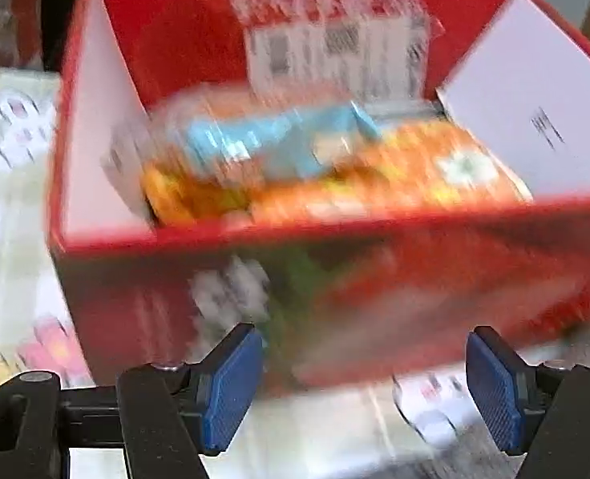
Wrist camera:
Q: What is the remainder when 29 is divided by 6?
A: The remainder is 5, because 6 multiplied by 4 is 24 and 29 minus 24 is 5.
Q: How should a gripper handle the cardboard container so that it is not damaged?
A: It should grasp a side wall gently, without squeezing hard enough to crush the cardboard, and keep the container level.
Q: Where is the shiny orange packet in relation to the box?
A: Inside the box
Q: From the camera, how far is the red open box at column 549, row 224? Answer in millimetres.
A: 227 millimeters
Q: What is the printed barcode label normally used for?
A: Identifying a product by scanning
